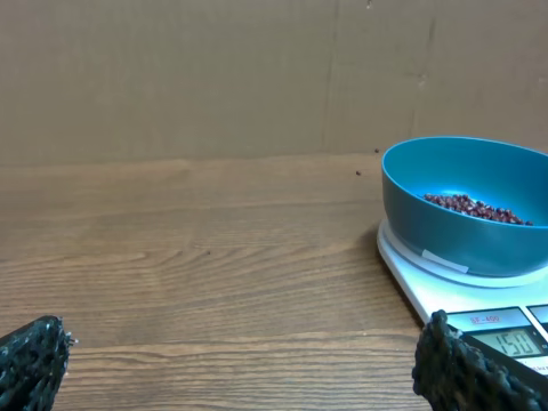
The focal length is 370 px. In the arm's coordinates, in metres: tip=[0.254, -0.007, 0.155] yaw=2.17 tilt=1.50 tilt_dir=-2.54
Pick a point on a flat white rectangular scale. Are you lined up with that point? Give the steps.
Flat white rectangular scale: at (452, 299)
Spot straight below the gripper: below the image
Gap right in the image ≈ 0.165 m
Gap up in the image ≈ 0.154 m
Image right, in the arm's axes = (cos(yaw), sin(yaw)) = (cos(2.17), sin(2.17)) = (-0.564, 0.826)
Image up, in the arm's axes = (-sin(yaw), cos(yaw)) = (-0.826, -0.564)
Move = gap right × image right + gap up × image up = 0.165 × (-0.564, 0.826) + 0.154 × (-0.826, -0.564) = (-0.220, 0.049) m
New position = tip + move = (0.254, -0.007) + (-0.220, 0.049) = (0.034, 0.042) m
Length of the move = √((-0.220)² + 0.049²) = 0.225 m
Lined up (within 0.02 m)? 0.225 ≥ 0.02, so no
